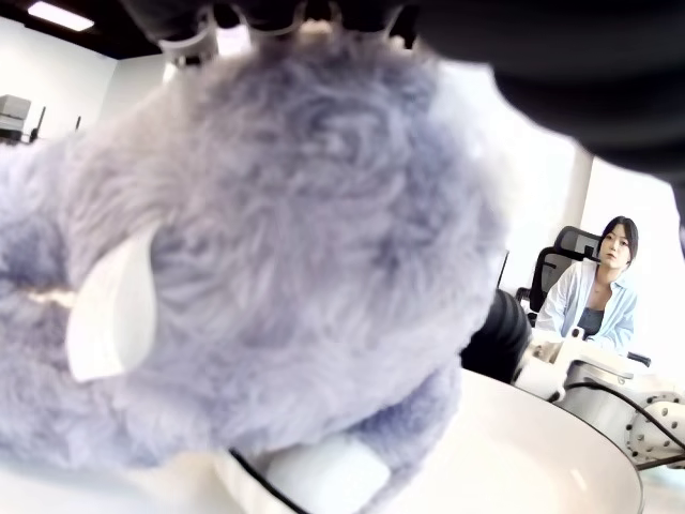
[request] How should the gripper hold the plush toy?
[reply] Gently but firmly around its soft body.
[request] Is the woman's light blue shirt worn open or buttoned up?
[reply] Her light blue shirt is worn open over a dark top.
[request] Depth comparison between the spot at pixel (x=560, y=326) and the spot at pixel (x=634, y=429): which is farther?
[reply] The spot at pixel (x=560, y=326).
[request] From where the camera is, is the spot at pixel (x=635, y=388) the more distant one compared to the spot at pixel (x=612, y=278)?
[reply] No.
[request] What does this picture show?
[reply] A fluffy greyish-purple plush toy fills most of the view close to black gripper parts, with a white round surface below and a woman sitting in a bright room behind.
